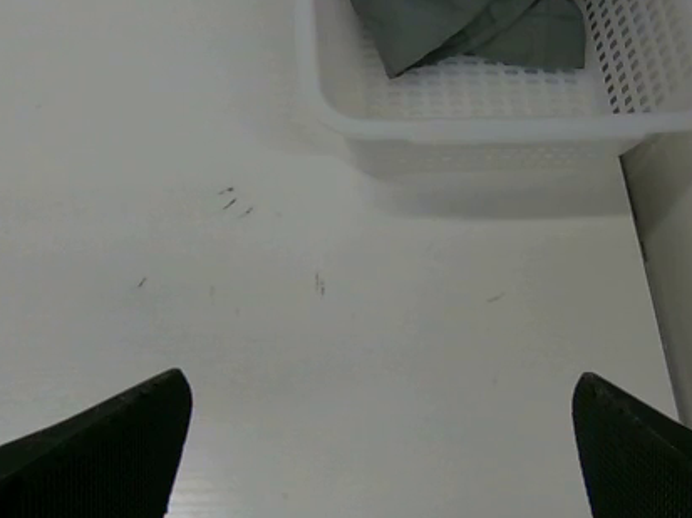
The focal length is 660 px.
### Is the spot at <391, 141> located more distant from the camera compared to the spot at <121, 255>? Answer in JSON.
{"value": false}

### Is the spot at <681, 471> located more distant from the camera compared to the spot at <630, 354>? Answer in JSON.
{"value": false}

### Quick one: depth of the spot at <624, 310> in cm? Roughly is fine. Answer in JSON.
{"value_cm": 44}

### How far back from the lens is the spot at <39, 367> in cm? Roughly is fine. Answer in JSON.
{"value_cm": 42}

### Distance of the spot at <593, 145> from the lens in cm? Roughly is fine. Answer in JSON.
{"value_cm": 43}

